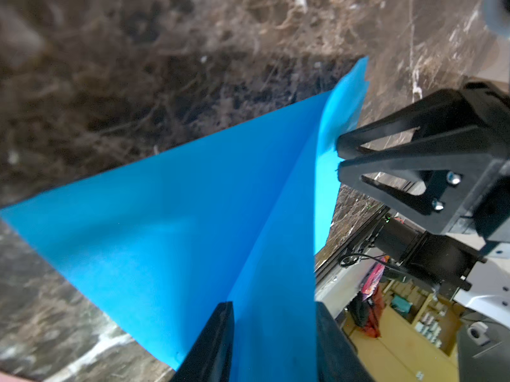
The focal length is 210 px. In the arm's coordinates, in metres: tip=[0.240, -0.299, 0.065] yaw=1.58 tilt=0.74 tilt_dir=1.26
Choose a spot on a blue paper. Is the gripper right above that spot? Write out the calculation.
Blue paper: pixel (201, 226)
Spot straight below the gripper: (210, 237)
Offset right in the image ≈ -0.004 m
Offset up in the image ≈ 0.013 m
Image right, in the arm's axes = (cos(yaw), sin(yaw)) = (cos(1.58), sin(1.58)) = (-0.009, 1.000)
Image up, in the arm's axes = (-sin(yaw), cos(yaw)) = (-1.000, -0.009)
Move = offset right · image right + offset up · image up = -0.004 · (-0.009, 1.000) + 0.013 · (-1.000, -0.009) = (-0.013, -0.004) m
Target = tip + move = (0.240, -0.299) + (-0.013, -0.004) = (0.227, -0.303) m
Length of the move = √((-0.013)² + (-0.004)²) = 0.014 m
Lined up (within 0.02 m)? 0.014 < 0.02, so yes
